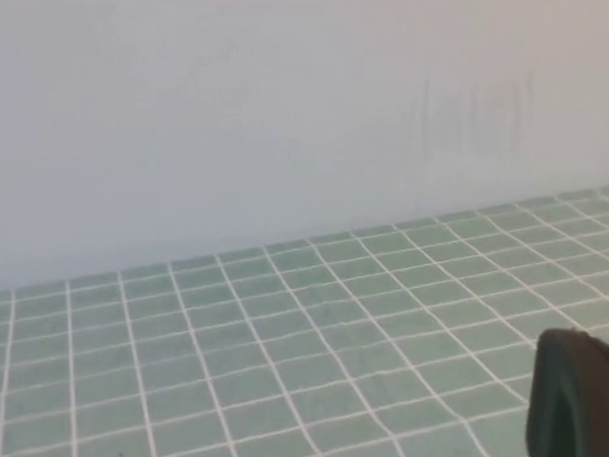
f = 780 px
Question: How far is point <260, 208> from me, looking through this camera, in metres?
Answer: 0.805

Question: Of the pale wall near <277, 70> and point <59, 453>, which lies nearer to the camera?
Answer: point <59, 453>

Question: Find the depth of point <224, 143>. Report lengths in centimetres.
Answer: 76.3

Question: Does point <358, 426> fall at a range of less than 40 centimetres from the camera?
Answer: No.

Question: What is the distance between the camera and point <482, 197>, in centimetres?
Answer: 87.3

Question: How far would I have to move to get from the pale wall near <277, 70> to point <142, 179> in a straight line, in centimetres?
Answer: 16.6

